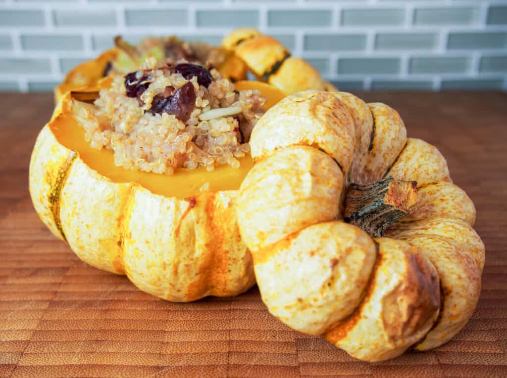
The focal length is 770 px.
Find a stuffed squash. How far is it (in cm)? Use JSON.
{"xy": [153, 179], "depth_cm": 25.6}
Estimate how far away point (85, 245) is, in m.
0.267
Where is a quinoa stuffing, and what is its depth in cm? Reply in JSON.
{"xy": [172, 119], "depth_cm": 26.0}
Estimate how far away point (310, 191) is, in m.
0.230
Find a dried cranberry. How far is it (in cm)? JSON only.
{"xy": [176, 103], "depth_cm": 26.5}
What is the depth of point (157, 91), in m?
0.269
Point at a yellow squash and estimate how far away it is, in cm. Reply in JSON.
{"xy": [350, 226], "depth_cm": 23.3}
